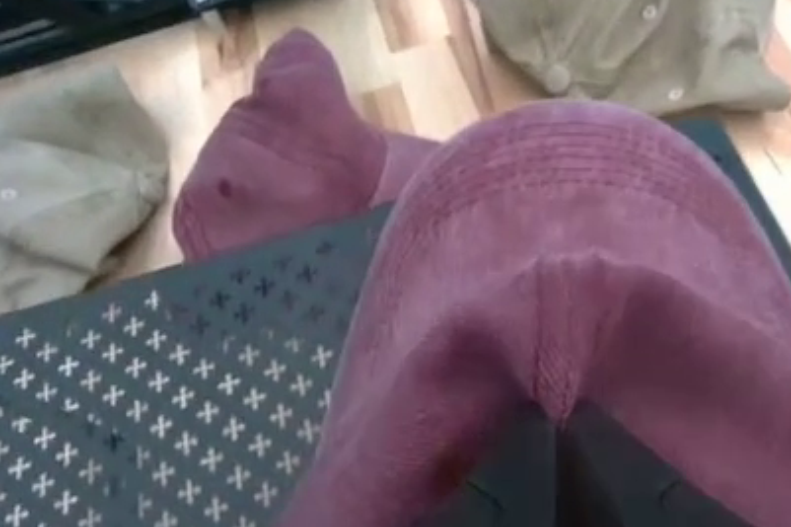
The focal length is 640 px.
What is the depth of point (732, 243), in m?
0.136
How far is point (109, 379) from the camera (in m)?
0.219
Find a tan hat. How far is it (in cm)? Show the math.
Location: (630, 30)
Edge pixels: (490, 36), (764, 36)
Size in pixels = 764 - 490 = 274 px
Physical size ≈ 16.8 cm
Distance from the camera = focal length * physical size / size in pixels = 640 * 16.8 / 274 = 39.2 cm
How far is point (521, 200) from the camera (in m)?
0.131
